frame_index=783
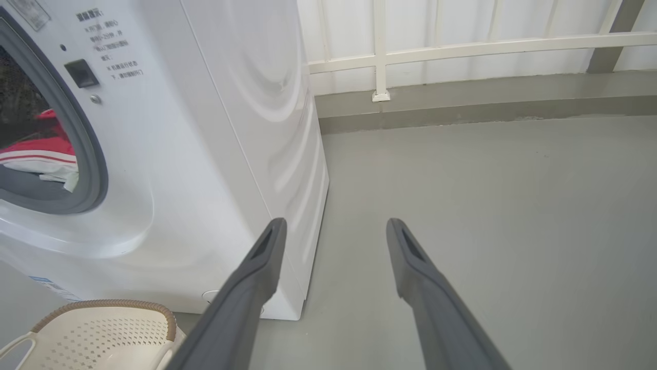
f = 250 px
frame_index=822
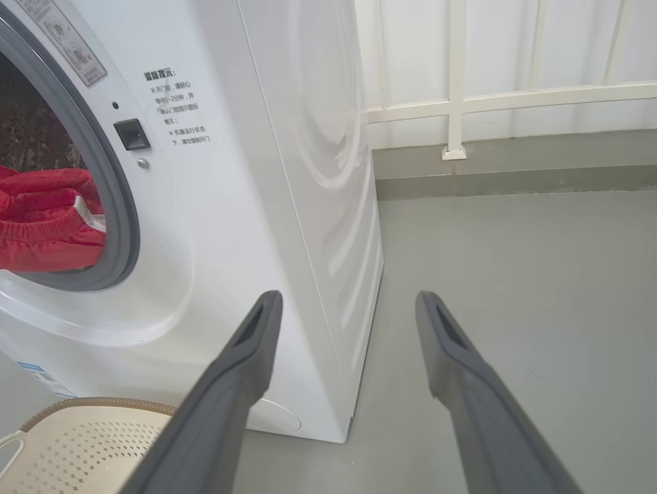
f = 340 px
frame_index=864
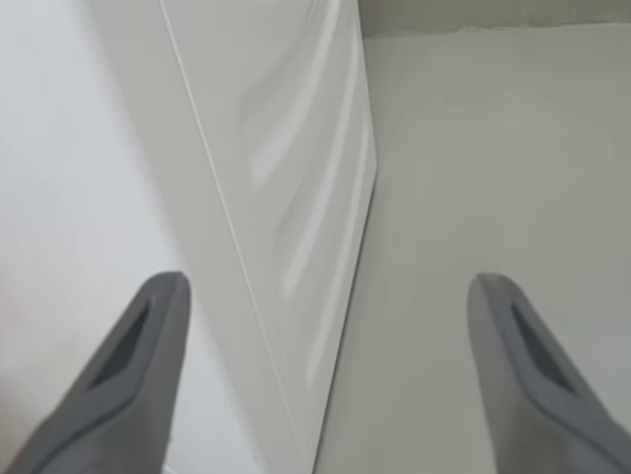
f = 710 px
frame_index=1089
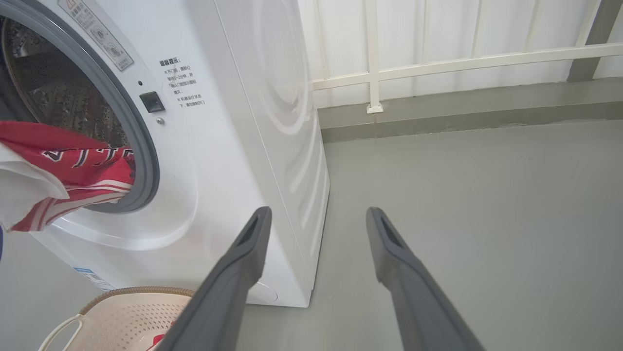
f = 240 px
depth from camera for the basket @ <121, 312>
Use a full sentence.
The distance from the camera to the basket @ <121, 312> comes out to 18.5 inches.
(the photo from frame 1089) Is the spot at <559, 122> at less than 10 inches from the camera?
no
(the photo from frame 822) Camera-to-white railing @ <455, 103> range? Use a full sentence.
Measured from the camera, the white railing @ <455, 103> is 33.5 inches away.
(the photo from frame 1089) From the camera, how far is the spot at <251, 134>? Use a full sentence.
From where the picture was taken, the spot at <251, 134> is about 11.0 inches away.
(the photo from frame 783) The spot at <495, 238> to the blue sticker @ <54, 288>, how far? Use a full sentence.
The spot at <495, 238> and the blue sticker @ <54, 288> are 36.5 inches apart.
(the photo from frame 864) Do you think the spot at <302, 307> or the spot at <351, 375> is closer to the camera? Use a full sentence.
For the spot at <302, 307> versus the spot at <351, 375>, closer to the camera is the spot at <302, 307>.
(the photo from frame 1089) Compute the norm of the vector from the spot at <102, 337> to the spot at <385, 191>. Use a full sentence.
From the spot at <102, 337> to the spot at <385, 191> it is 29.1 inches.
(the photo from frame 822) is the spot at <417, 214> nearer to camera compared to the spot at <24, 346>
no
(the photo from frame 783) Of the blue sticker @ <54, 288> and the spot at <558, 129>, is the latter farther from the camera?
yes
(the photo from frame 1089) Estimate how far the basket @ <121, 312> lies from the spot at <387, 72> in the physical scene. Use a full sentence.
As the crow flies, the spot at <387, 72> to the basket @ <121, 312> is 41.1 inches.
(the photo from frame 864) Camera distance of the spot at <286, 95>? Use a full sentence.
The picture puts the spot at <286, 95> at a depth of 16.5 inches.
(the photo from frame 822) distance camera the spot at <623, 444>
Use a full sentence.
Along the camera's viewing axis, the spot at <623, 444> is 15.2 inches out.
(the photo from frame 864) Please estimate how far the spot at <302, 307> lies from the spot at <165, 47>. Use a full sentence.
A string stretched from the spot at <302, 307> to the spot at <165, 47> would measure 9.4 inches.
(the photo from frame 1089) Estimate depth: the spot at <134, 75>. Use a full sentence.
The spot at <134, 75> sits 9.6 inches from the camera.
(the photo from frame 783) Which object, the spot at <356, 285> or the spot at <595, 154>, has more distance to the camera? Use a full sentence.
Of the spot at <356, 285> and the spot at <595, 154>, the camera is farther from the spot at <595, 154>.
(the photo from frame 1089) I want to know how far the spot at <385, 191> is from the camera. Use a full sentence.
The spot at <385, 191> lies at roughly 28.1 inches from the camera.
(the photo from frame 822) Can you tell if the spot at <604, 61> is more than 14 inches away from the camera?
yes
